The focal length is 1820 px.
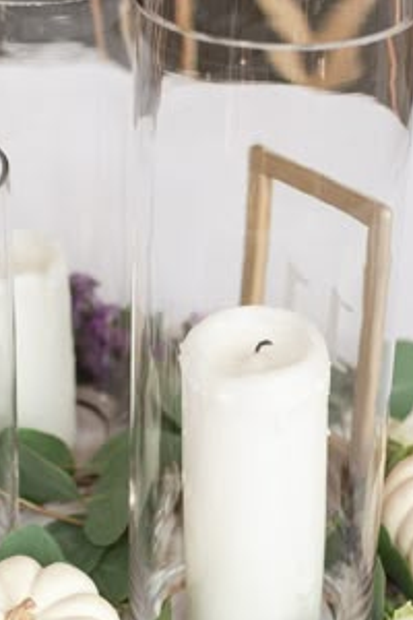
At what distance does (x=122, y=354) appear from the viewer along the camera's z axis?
1.14m

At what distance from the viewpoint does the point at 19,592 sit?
0.87m

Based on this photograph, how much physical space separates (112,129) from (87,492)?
219 mm

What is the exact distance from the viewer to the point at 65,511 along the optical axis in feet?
3.45

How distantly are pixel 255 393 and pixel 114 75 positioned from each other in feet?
0.98

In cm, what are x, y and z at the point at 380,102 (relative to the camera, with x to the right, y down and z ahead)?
(8, -9, 84)

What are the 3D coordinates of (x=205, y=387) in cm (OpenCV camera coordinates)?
(0, 4, 86)

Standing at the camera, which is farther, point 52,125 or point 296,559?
point 52,125

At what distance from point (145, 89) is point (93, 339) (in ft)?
1.04

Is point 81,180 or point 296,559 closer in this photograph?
point 296,559

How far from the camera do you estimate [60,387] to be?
1089 millimetres

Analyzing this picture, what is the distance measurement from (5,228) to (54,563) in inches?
7.0

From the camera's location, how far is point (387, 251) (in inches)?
34.4

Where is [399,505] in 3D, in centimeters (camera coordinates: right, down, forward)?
(10, 10, 98)

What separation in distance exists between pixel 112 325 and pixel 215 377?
0.95 ft

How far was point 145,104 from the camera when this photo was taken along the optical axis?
87cm

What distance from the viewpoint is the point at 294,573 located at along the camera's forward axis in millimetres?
903

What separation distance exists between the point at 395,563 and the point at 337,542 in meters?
0.05

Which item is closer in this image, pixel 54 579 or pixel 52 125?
pixel 54 579

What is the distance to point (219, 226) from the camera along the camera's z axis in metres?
0.92

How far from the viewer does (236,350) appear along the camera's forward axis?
882 mm
